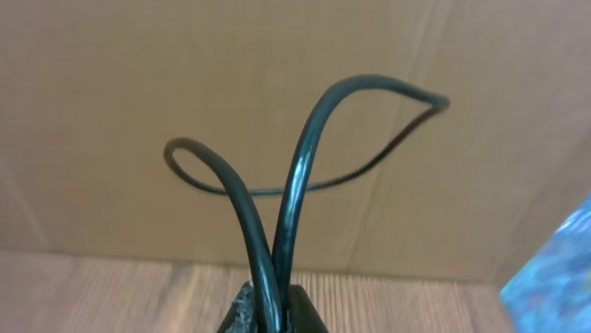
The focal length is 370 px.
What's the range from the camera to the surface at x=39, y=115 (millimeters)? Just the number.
332
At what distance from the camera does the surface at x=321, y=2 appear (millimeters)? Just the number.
266
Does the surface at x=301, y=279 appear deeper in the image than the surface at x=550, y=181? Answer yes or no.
yes
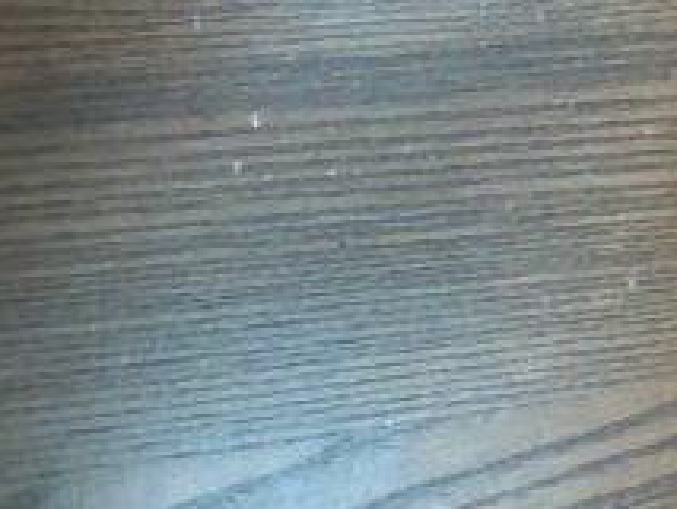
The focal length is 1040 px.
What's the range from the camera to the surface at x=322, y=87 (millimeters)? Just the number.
223
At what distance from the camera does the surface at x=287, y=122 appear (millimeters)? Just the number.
225
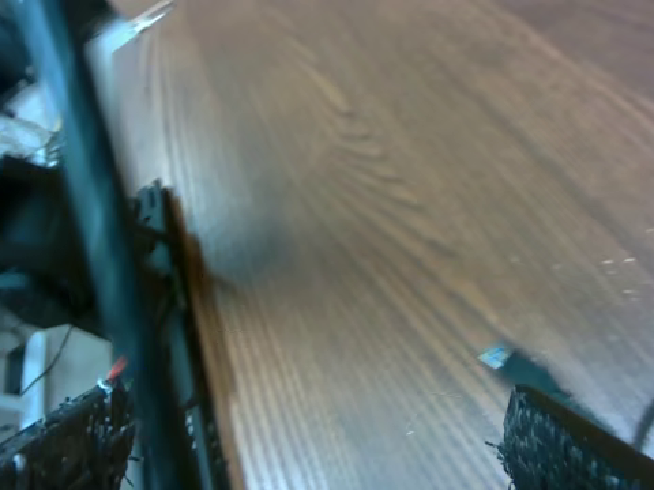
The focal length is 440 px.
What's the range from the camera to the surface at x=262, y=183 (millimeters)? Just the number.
417
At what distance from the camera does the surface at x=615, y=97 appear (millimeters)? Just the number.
308
